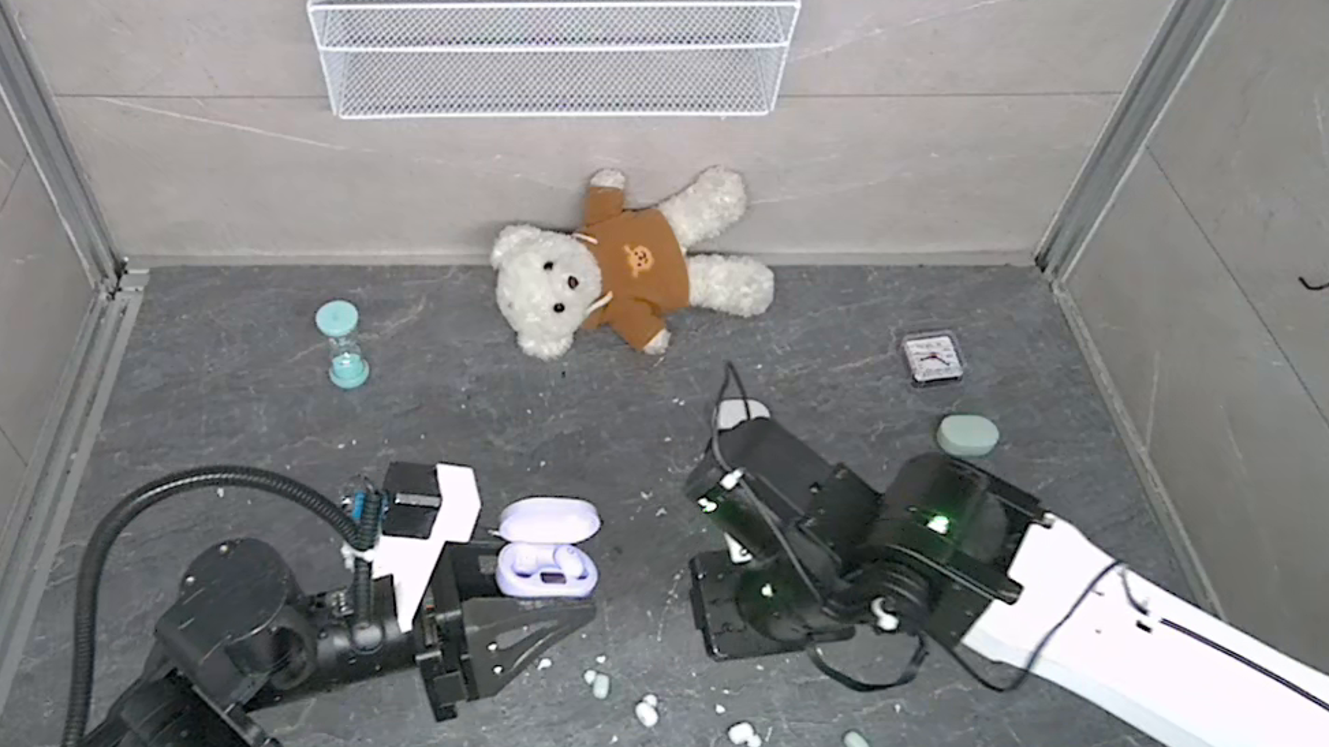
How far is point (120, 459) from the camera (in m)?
1.054
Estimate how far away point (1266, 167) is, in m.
0.934
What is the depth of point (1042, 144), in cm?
115.1
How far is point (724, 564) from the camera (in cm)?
63.5
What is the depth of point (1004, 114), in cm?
111.0
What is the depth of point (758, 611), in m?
0.606
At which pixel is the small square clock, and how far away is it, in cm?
(932, 357), 111.5 cm
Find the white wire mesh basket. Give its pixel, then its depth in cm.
(395, 41), 102.1 cm
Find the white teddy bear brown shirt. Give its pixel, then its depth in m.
(627, 269), 1.128 m
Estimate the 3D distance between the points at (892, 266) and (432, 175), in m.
0.578
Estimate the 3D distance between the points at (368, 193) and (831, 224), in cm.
57.0
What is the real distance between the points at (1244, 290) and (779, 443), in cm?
71.5
